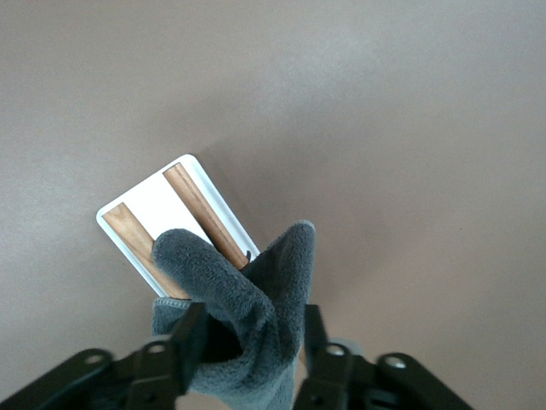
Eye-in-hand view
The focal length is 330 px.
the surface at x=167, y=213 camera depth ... 31 cm
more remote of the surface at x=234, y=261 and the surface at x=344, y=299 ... the surface at x=344, y=299
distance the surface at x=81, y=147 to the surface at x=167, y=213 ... 10 cm
